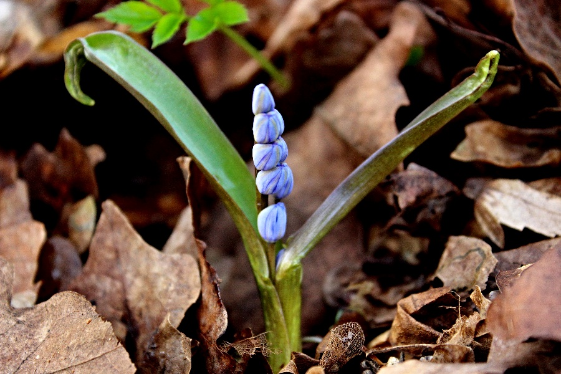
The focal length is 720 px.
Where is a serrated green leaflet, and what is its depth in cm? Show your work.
Pixel: (166, 28)
Edge pixels: (152, 47), (180, 14)
Span in pixels = sqrt((180 - 152)**2 + (47 - 14)**2) = 43 px
Real span ~ 1.2 cm
Depth = focal length * real span / span in pixels = 720 * 1.2 / 43 = 20.1 cm
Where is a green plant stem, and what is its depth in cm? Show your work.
Pixel: (256, 55)
Edge pixels: (222, 25), (288, 85)
Span in pixels = sqrt((288 - 222)**2 + (85 - 25)**2) = 89 px
Real span ~ 3.0 cm
Depth = focal length * real span / span in pixels = 720 * 3.0 / 89 = 24.3 cm
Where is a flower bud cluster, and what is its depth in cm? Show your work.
Pixel: (270, 163)
Edge pixels: (263, 84), (276, 240)
Span in pixels = sqrt((276 - 263)**2 + (240 - 84)**2) = 157 px
Real span ~ 3.5 cm
Depth = focal length * real span / span in pixels = 720 * 3.5 / 157 = 16.1 cm
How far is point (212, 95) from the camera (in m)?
0.257
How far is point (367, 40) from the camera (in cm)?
23.9
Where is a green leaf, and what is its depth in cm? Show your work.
Pixel: (176, 123)
Edge pixels: (94, 33), (268, 276)
Span in pixels = sqrt((268 - 94)**2 + (276 - 33)**2) = 299 px
Real span ~ 7.5 cm
Depth = focal length * real span / span in pixels = 720 * 7.5 / 299 = 18.1 cm
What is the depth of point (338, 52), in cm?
24.2
